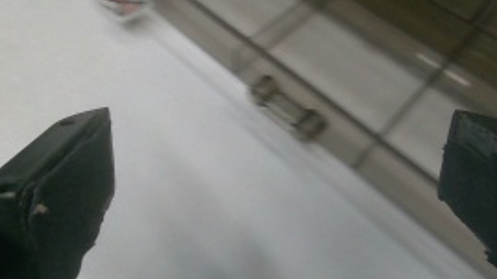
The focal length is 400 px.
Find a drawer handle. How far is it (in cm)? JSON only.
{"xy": [300, 119], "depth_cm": 16.6}
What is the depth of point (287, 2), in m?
0.23
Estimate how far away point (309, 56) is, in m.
0.21
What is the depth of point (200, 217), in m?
0.16
